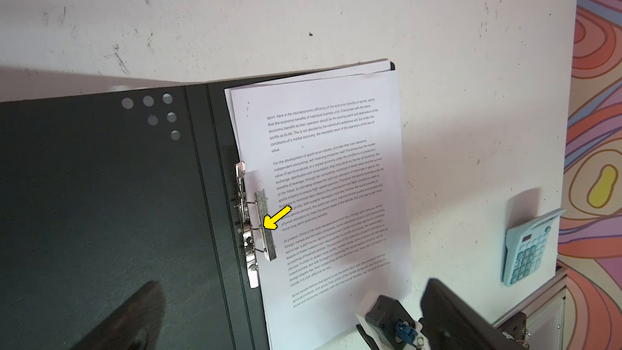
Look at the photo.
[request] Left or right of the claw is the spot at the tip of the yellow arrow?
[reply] left
